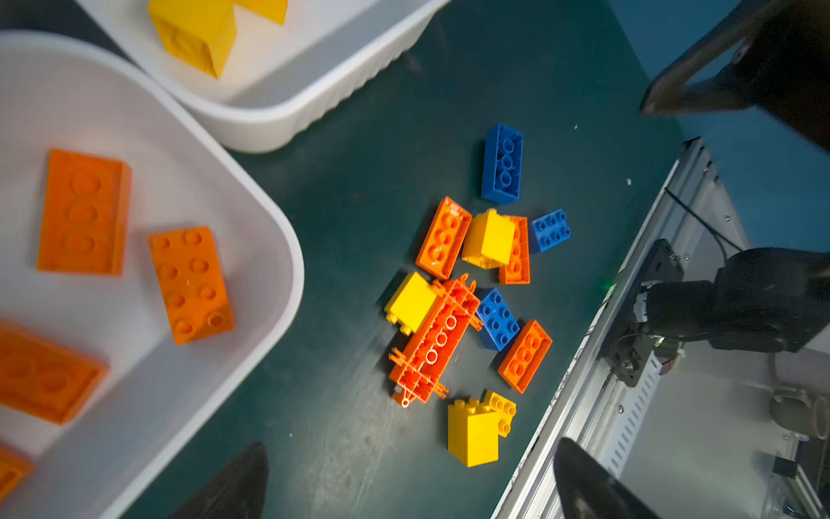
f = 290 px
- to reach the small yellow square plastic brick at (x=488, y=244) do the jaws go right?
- yep
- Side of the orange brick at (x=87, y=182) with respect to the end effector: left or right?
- left
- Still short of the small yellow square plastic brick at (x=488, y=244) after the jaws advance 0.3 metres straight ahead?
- nope
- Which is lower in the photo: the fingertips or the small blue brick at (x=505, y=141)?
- the fingertips
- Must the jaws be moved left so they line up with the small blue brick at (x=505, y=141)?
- nope
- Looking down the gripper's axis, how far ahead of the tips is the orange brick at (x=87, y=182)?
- 10.9 centimetres
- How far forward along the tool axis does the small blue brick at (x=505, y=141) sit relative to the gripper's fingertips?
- 25.2 centimetres
